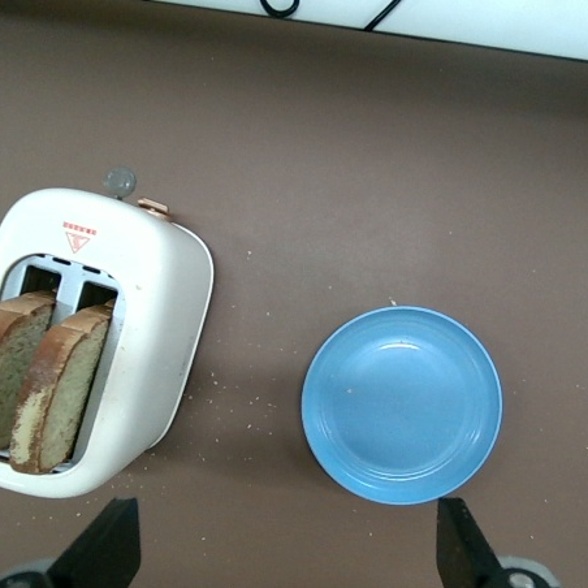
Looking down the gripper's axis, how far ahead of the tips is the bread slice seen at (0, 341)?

about 13.7 cm

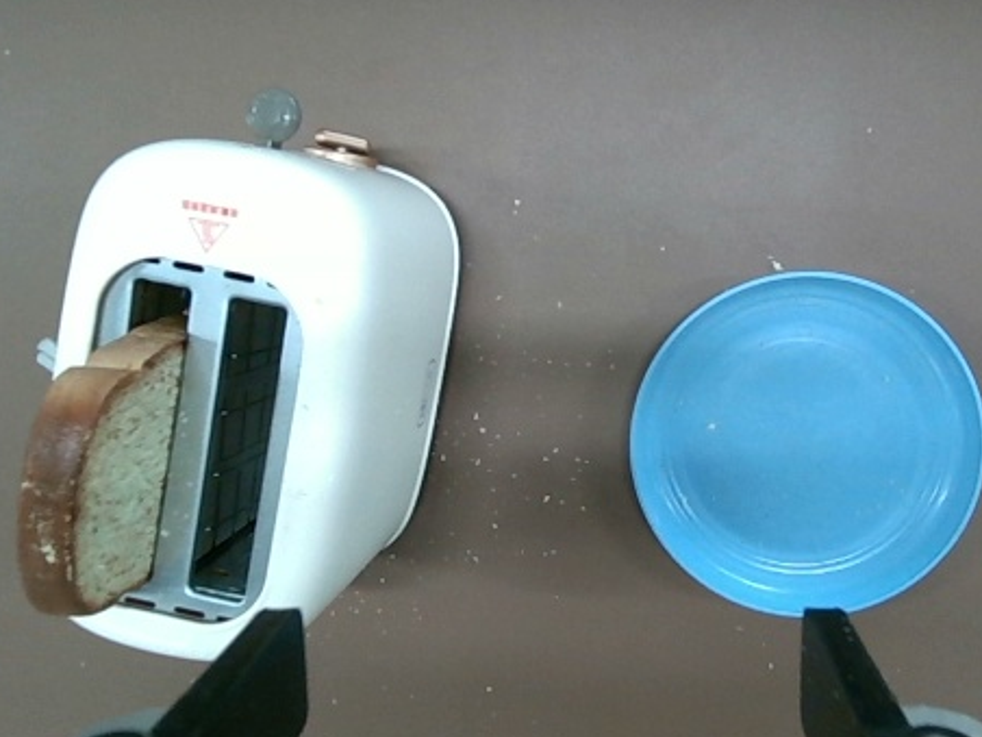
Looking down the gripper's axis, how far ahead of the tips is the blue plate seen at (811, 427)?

about 32.4 cm

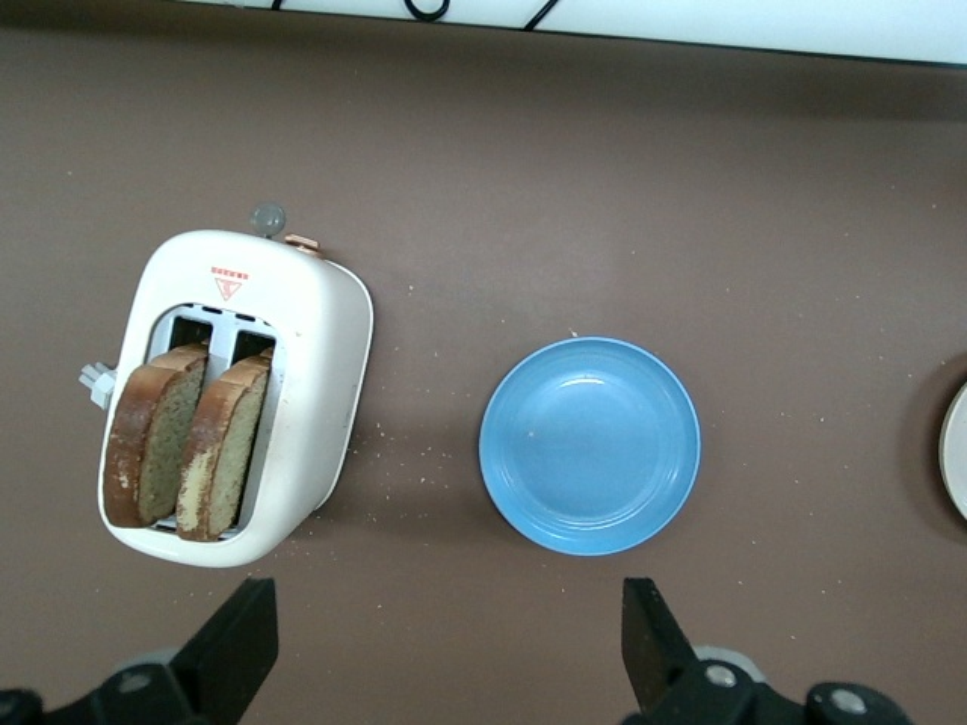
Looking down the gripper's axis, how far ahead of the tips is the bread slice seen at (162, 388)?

about 16.2 cm

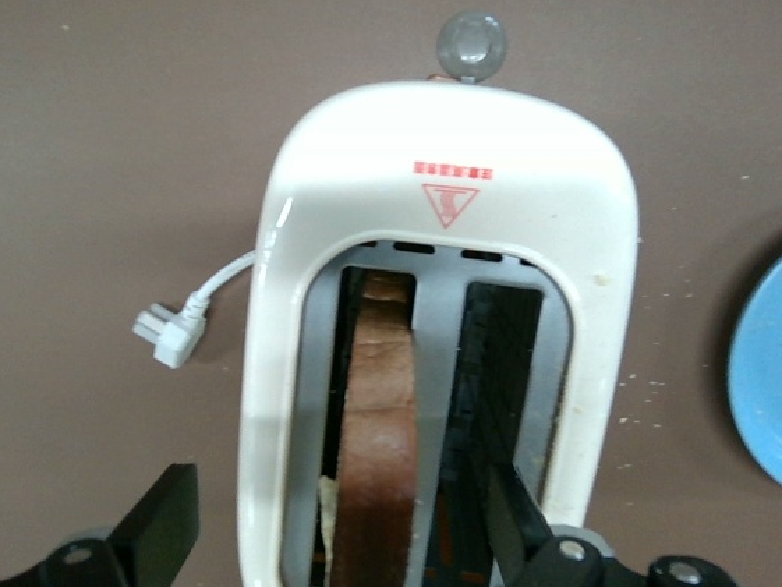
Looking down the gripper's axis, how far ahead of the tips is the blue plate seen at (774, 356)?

about 16.5 cm

